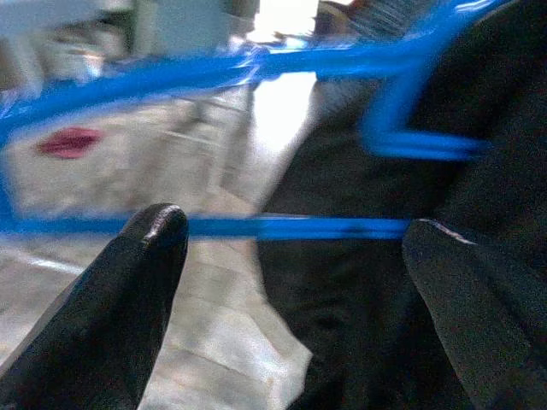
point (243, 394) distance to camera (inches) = 32.0
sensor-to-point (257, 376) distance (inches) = 33.3
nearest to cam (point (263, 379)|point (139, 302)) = point (139, 302)
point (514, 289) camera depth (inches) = 2.5
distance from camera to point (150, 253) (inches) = 2.9
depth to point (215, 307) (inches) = 37.9
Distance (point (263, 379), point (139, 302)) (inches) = 34.5
